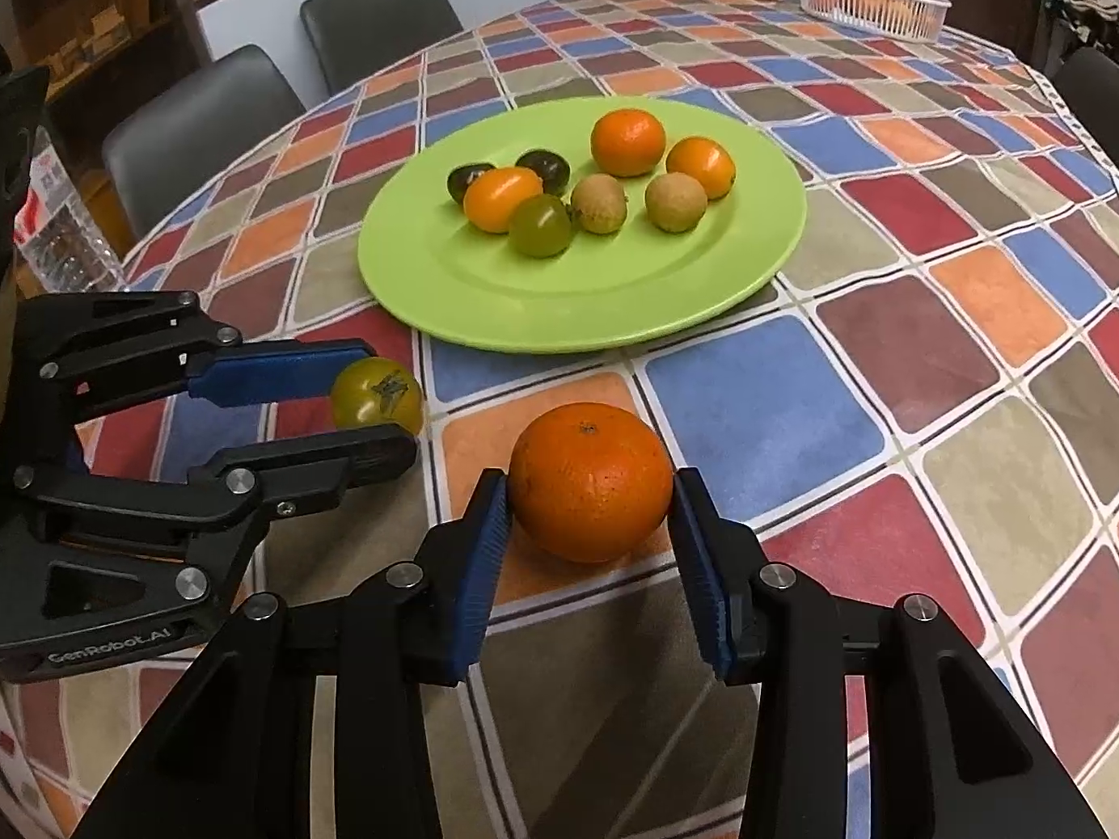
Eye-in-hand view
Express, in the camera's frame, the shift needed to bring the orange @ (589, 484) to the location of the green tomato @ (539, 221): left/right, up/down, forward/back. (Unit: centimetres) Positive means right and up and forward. [-2.1, 8.1, 10.3]
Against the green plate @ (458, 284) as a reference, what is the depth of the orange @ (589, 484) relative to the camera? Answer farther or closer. closer
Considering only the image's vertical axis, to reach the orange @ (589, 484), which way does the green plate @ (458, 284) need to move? down
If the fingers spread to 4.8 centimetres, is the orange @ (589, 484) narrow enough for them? Yes.
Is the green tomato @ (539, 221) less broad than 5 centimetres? Yes.
